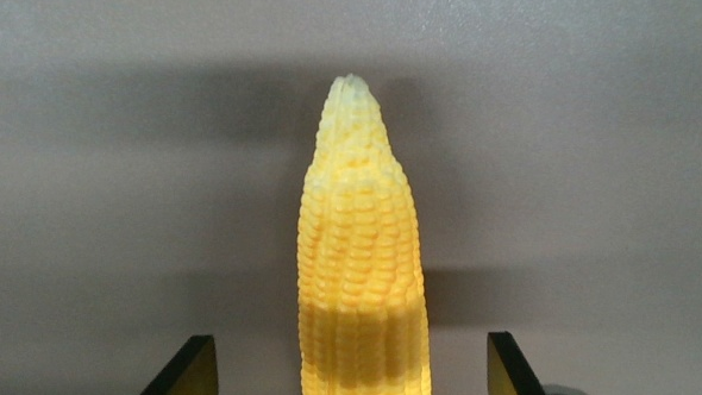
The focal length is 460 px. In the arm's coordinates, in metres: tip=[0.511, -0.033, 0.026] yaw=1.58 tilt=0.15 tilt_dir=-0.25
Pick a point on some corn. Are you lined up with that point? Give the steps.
Corn: at (363, 320)
Where the gripper would land: (353, 340)
Gap right in the image: about 0.005 m
Gap up in the image: about 0.016 m
Image right, in the arm's axes = (cos(yaw), sin(yaw)) = (cos(1.58), sin(1.58)) = (-0.009, 1.000)
Image up, in the arm's axes = (-sin(yaw), cos(yaw)) = (-1.000, -0.009)
Move = gap right * image right + gap up * image up = 0.005 * (-0.009, 1.000) + 0.016 * (-1.000, -0.009) = (-0.016, 0.005) m
Target = tip + move = (0.511, -0.033) + (-0.016, 0.005) = (0.495, -0.028) m
Distance to move = sqrt((-0.016)^2 + 0.005^2) = 0.017 m
Lined up (within 0.02 m)? 0.017 < 0.02, so yes
